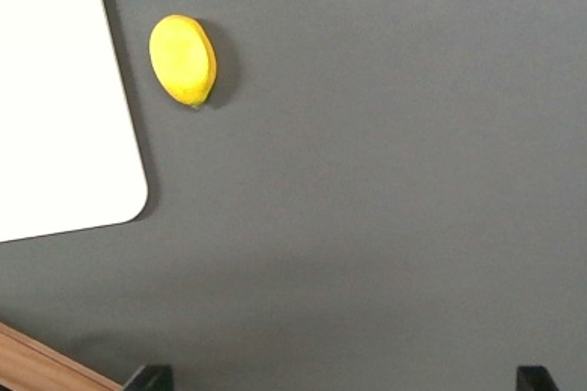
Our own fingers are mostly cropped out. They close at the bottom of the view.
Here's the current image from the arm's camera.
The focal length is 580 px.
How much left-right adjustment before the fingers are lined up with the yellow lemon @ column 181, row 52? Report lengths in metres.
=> About 0.171 metres to the left.
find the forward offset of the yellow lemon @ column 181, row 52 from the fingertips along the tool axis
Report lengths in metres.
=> Something like 0.398 metres.
